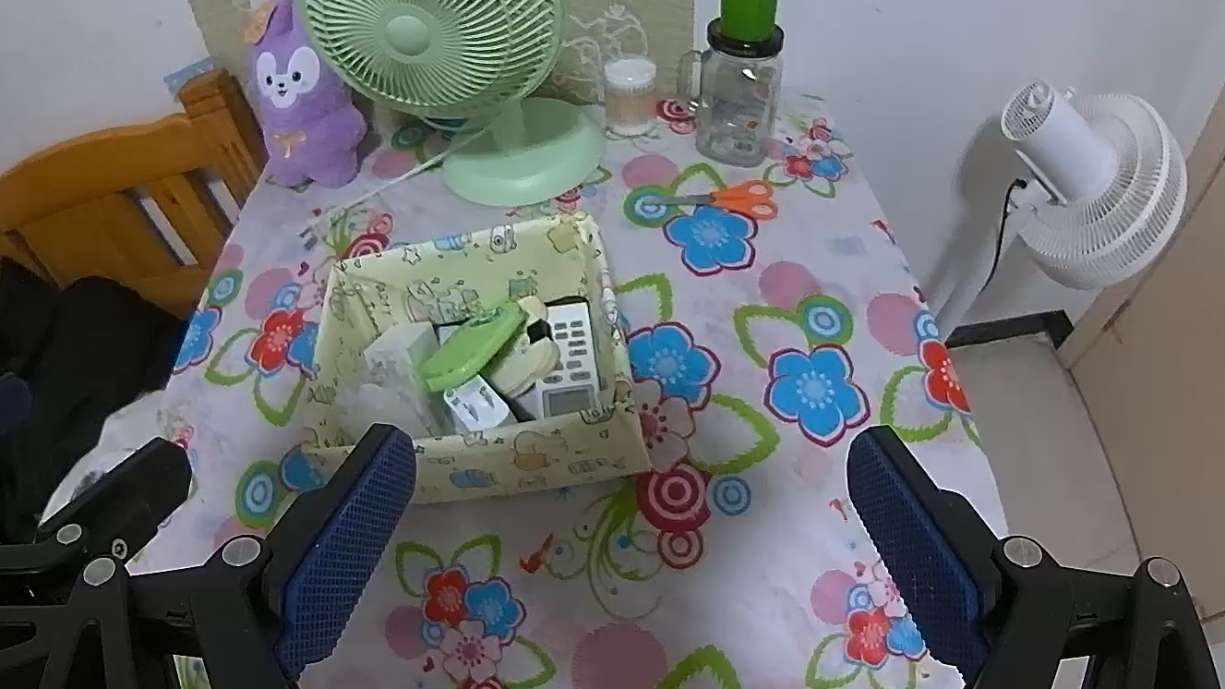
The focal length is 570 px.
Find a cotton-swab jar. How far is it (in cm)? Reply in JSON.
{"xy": [630, 96], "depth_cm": 57.1}
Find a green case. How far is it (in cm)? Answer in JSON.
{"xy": [474, 347], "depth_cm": 35.7}
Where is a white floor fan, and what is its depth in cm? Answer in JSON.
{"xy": [1097, 188], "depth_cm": 53.8}
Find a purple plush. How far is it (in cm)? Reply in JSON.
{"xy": [303, 105], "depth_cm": 51.0}
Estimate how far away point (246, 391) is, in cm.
40.9
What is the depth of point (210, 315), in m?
0.465
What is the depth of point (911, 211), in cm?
84.5
